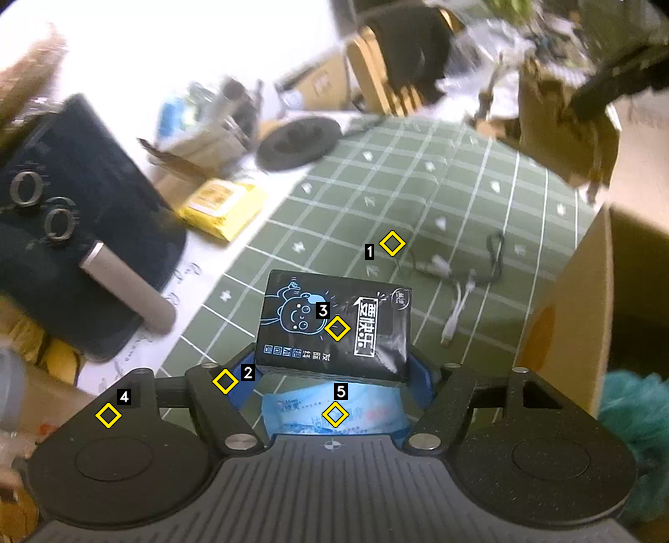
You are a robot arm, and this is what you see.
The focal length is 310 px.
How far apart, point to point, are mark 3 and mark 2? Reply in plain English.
They're about 55mm apart.
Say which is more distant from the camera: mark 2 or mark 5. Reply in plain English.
Mark 5 is further away.
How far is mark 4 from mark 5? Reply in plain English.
It's about 213mm.
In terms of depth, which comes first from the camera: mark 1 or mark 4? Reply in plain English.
Mark 4 is nearer.
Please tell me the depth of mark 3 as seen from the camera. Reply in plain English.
Its depth is about 137mm.
